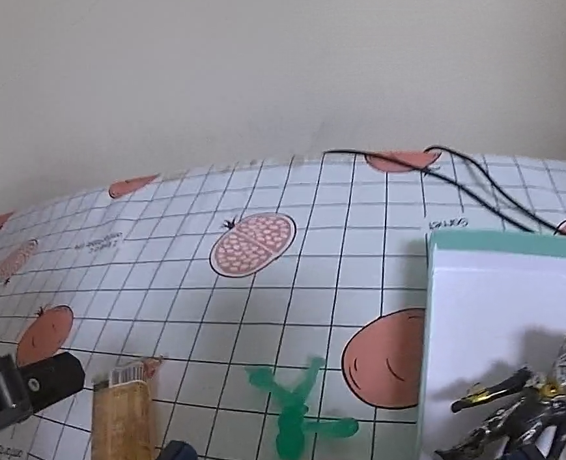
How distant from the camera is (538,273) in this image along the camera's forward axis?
8.44 inches

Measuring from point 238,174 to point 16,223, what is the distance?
358 mm

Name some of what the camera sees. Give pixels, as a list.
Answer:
- black cable (471, 193)

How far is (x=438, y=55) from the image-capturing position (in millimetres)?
330

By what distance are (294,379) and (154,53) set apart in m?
0.36

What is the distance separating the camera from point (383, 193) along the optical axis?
1.046ft

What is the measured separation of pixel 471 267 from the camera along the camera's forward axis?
230mm

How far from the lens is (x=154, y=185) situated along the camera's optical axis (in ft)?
1.39

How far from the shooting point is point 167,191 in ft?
1.33

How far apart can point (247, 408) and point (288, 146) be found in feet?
0.98

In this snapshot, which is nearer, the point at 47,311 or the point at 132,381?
the point at 132,381

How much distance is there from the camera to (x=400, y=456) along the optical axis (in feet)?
0.53

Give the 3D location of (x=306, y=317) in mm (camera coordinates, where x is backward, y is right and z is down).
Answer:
(-239, 14, 53)

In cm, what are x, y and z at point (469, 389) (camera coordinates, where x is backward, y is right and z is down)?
(-16.0, 8.6, 7.2)

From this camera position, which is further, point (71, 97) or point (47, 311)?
point (71, 97)

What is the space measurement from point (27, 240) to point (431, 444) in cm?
49.8

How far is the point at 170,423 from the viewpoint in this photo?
0.673ft
